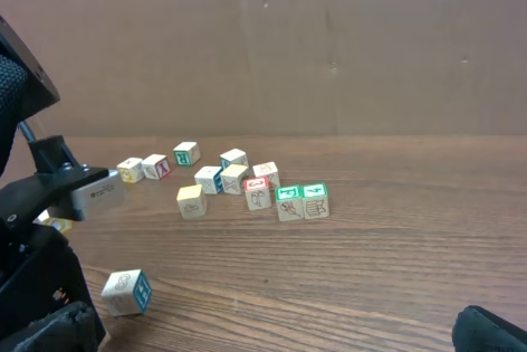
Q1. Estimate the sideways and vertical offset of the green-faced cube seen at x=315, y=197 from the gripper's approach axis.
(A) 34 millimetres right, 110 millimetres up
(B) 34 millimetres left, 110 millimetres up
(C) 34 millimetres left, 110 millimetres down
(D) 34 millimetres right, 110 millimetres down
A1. (D) 34 millimetres right, 110 millimetres down

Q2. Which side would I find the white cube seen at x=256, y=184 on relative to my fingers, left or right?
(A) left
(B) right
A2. (A) left

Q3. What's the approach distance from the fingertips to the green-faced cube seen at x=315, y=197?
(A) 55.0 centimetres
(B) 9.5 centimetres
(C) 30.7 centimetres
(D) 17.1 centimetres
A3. (C) 30.7 centimetres

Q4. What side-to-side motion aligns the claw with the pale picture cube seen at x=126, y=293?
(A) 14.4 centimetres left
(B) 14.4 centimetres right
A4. (A) 14.4 centimetres left

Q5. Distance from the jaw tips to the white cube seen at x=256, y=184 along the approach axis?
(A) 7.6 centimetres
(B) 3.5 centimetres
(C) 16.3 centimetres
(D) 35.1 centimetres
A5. (D) 35.1 centimetres

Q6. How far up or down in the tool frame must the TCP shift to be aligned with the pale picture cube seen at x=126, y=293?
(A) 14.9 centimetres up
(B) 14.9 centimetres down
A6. (B) 14.9 centimetres down

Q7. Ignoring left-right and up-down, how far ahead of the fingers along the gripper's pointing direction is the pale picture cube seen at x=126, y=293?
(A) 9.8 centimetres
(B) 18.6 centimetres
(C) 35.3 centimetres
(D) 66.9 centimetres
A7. (B) 18.6 centimetres

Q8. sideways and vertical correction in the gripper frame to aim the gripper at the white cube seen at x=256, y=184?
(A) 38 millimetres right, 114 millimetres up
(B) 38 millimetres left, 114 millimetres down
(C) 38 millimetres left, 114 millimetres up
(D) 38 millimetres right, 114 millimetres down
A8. (B) 38 millimetres left, 114 millimetres down

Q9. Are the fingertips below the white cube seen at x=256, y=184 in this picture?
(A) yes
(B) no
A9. (A) yes

